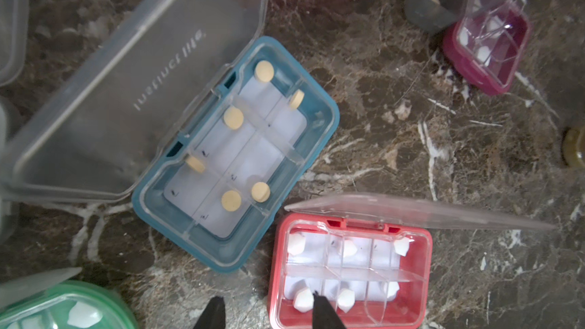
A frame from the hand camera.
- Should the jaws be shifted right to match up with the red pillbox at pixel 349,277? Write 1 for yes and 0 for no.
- 1
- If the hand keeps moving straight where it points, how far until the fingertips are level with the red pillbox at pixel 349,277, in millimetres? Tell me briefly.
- The red pillbox at pixel 349,277 is 49 mm ahead.
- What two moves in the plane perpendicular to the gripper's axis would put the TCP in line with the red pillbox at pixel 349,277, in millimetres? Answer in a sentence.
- It's 57 mm to the right and 37 mm down in the gripper's frame.
